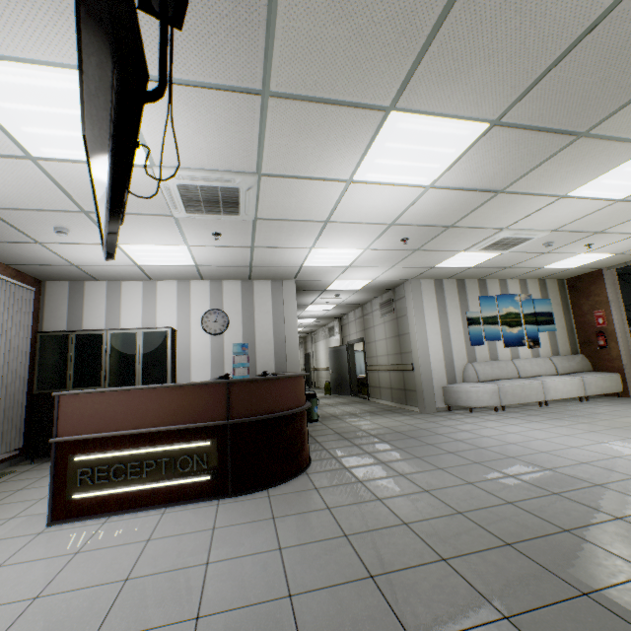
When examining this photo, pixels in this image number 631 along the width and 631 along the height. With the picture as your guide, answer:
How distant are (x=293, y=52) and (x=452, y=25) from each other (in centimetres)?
99

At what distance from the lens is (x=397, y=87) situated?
92.5 inches

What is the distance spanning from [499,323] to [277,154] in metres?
7.76

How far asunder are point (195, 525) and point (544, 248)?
740cm

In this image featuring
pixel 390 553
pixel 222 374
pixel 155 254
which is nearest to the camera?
pixel 390 553

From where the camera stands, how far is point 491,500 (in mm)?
2814

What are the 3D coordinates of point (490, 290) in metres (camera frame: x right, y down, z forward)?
(4.74, -0.68, 8.55)

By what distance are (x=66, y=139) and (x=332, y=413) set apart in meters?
7.56

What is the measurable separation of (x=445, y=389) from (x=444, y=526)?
18.3ft

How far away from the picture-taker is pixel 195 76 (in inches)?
84.8

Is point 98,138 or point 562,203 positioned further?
point 562,203

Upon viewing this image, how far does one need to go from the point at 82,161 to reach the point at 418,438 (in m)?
5.66

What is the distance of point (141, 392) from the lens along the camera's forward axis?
3.24m

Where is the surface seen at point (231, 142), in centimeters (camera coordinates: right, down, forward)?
(-75, -153, 280)

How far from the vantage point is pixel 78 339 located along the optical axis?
224 inches

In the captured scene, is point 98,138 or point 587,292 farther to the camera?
point 587,292

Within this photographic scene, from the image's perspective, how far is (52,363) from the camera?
5.54 m

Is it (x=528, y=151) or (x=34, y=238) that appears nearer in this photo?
(x=528, y=151)

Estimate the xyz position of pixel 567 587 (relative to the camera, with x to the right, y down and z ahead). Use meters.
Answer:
(1.38, 1.49, 1.73)

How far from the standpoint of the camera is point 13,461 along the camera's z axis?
5258 mm

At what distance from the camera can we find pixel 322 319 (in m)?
14.1

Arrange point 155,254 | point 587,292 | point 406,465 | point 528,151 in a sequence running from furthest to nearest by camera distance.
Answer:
point 587,292 → point 155,254 → point 406,465 → point 528,151

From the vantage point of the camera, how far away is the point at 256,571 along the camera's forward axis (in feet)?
6.72
